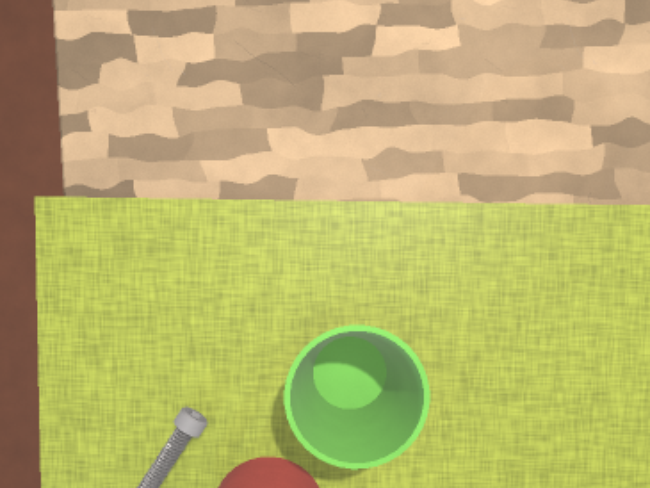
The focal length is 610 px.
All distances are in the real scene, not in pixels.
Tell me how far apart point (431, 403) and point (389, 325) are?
0.057m

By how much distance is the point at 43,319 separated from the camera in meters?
0.380

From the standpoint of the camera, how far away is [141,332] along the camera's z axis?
380mm

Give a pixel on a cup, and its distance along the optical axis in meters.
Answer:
[357, 396], 0.376 meters

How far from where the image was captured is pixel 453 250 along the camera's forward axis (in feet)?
1.261

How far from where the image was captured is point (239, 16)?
1.282ft

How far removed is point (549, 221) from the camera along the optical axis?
0.386 meters

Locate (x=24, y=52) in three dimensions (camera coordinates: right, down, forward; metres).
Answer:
(-0.544, -0.341, 1.156)

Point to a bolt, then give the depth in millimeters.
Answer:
[164, 463], 363 millimeters

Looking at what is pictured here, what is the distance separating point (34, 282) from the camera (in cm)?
114.0

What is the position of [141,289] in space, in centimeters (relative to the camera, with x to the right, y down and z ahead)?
(-11.4, 2.9, 38.1)

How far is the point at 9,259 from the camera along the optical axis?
3.743 ft

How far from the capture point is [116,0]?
1.280 ft
